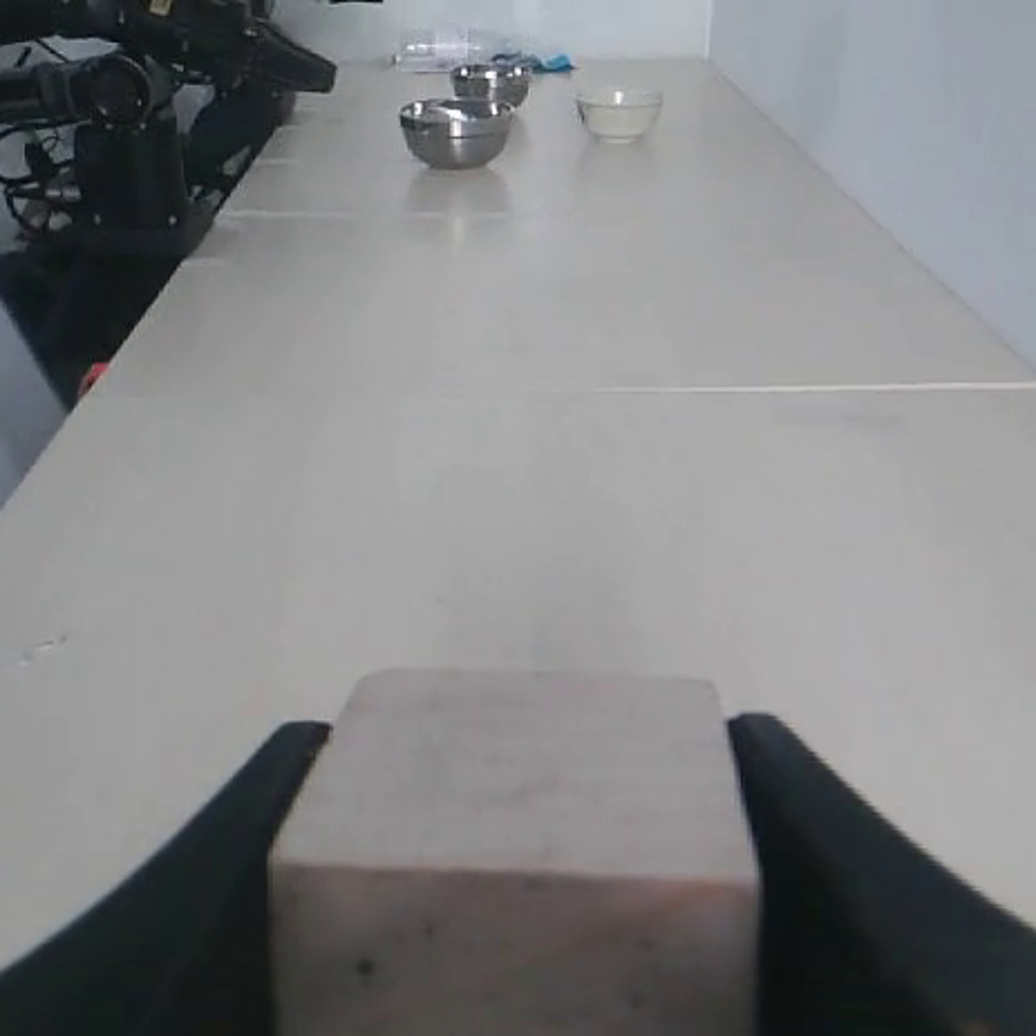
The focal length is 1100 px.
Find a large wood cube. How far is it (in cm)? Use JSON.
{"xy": [513, 862], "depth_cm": 8.7}
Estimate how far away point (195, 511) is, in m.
0.672
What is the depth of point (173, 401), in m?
0.802
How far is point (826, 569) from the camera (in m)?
0.619
